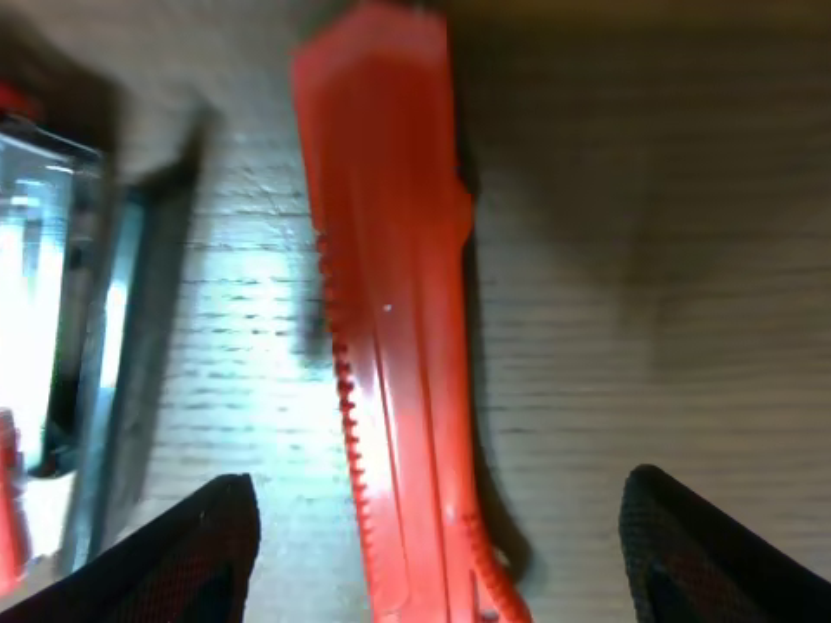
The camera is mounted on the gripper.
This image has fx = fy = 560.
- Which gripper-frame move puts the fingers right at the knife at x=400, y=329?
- Left 6 mm, up 28 mm, forward 14 mm
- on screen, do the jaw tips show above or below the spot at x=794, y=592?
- Above
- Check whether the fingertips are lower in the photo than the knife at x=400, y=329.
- Yes
